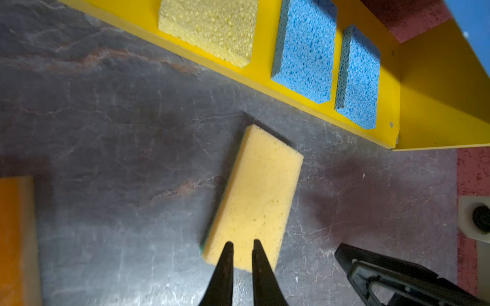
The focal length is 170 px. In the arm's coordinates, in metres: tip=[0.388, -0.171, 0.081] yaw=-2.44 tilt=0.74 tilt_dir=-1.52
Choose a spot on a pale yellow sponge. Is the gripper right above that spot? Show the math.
Pale yellow sponge: at (252, 213)
Spot straight below the gripper: (211, 222)
Offset right in the picture ≈ 0.035 m
Offset up in the picture ≈ 0.004 m
Picture right, in the arm's axes = (cos(yaw), sin(yaw)) = (cos(-2.44), sin(-2.44)) = (-0.764, -0.645)
Picture up, in the arm's axes = (-sin(yaw), cos(yaw)) = (0.645, -0.764)
Move = offset right × picture right + offset up × picture up = 0.035 × (-0.764, -0.645) + 0.004 × (0.645, -0.764) = (-0.024, -0.026) m
Target = tip + move = (0.388, -0.171) + (-0.024, -0.026) = (0.364, -0.197) m
Distance to move = √((-0.024)² + (-0.026)²) = 0.035 m
Lined up (within 0.02 m)? 0.035 ≥ 0.02, so no
